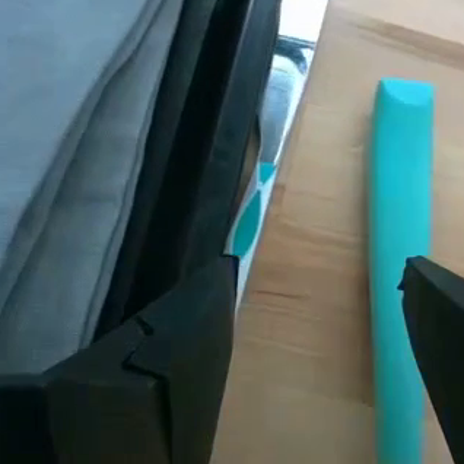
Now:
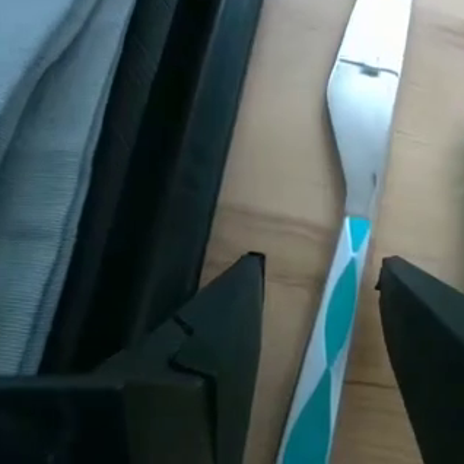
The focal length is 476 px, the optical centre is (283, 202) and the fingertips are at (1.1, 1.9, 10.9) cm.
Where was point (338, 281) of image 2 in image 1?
[246, 208]
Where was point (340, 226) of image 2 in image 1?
[253, 171]
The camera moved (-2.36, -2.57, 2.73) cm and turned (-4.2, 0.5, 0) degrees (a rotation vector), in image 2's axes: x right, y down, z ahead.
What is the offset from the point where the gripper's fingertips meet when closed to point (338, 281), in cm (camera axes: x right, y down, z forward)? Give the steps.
In image 1: (246, 208)
Lens distortion: small
Corrected for the turn = (246, 208) rotated by (4.2, -0.5, 0) degrees = (242, 173)
Shift in y = 173 - 281 = -108 px
Pixels from centre = 173 - 202 = -29 px
Depth = (focal length · move down - pixels from centre · move ahead) / shift = (476 · (-2.57) - (-29) · 2.73) / (-108) = (-1223.32 - (-79.17)) / (-108) = -1144.15 / (-108) = 10.6 cm
Right of the camera = (x - centre x) · depth / focal length = (338 - 283) · 10.6 / 476 = 1.2 cm
Down from the camera = (y - centre y) · depth / focal length = (281 - 202) · 10.6 / 476 = 1.8 cm
From the fingertips = (right, down, depth) - fingertips = (1.2, 1.8, 10.6) - (1.1, 1.9, 10.9) = (0.1, -0.1, -0.3) cm
If I closed now, would that point be between the fingertips? yes
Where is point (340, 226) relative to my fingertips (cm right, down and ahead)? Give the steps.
In image 1: (253, 171)
Lens distortion: small
Corrected for the turn = (253, 171) rotated by (4.2, -0.5, 0) degrees = (249, 136)
Shift in x = 249 - 340 = -91 px
Pixels from centre = 249 - 283 = -34 px
Depth = (focal length · move right - pixels from centre · move ahead) / shift = (476 · (-2.36) - (-34) · 2.73) / (-91) = (-1123.36 - (-92.82)) / (-91) = -1030.54 / (-91) = 11.3 cm
Right of the camera = (x - centre x) · depth / focal length = (340 - 283) · 11.3 / 476 = 1.4 cm
Down from the camera = (y - centre y) · depth / focal length = (226 - 202) · 11.3 / 476 = 0.6 cm
From the fingertips = (right, down, depth) - fingertips = (1.4, 0.6, 11.3) - (1.1, 1.9, 10.9) = (0.3, -1.3, 0.4) cm
If I closed now, would that point be between the fingertips? maybe
